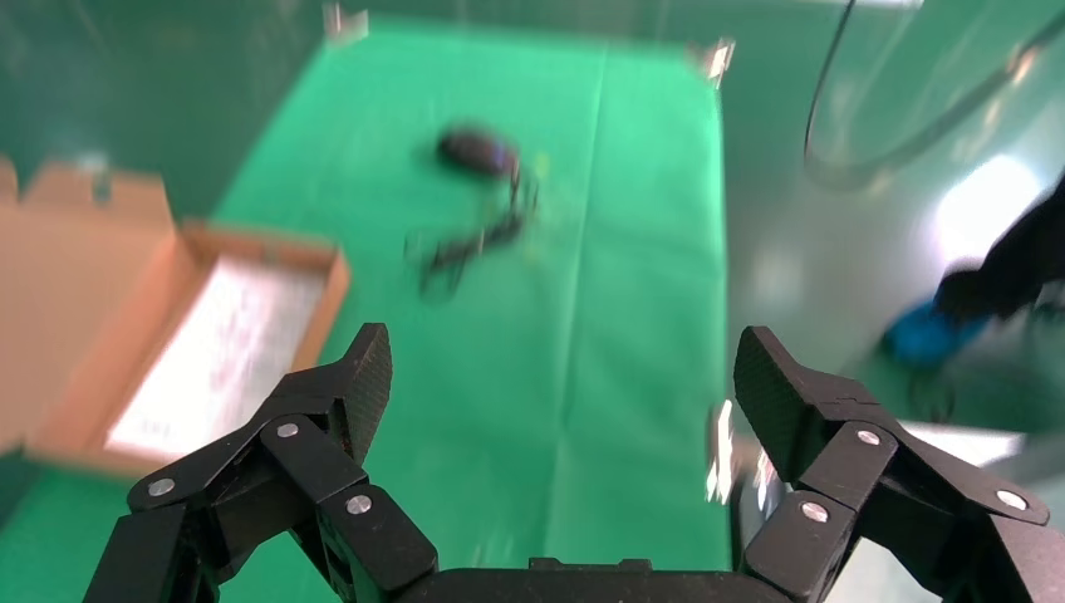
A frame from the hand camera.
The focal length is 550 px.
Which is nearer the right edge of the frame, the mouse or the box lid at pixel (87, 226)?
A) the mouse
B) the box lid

A

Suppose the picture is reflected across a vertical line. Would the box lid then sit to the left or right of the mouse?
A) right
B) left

A

